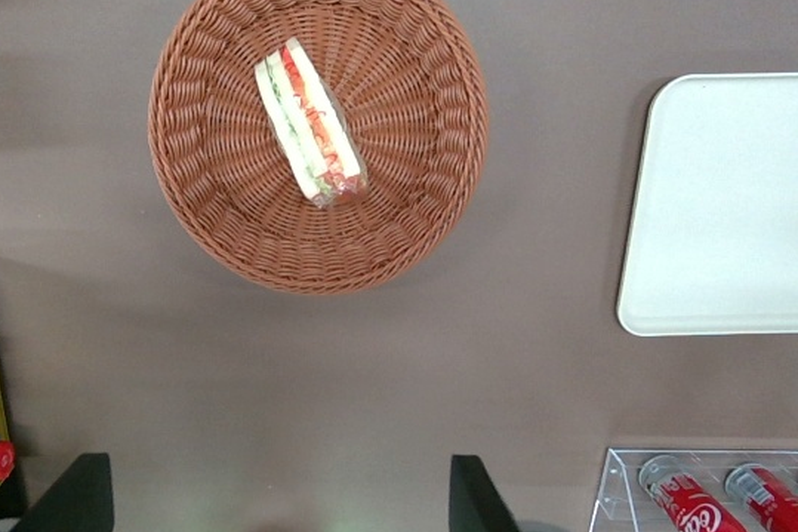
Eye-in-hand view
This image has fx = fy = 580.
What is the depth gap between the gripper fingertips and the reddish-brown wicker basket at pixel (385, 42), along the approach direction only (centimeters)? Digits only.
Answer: 38.1
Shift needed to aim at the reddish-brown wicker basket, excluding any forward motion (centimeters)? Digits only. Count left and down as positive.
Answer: -6.5, -20.1
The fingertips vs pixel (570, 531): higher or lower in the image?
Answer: higher
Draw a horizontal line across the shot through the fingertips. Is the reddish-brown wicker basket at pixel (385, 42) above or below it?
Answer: above
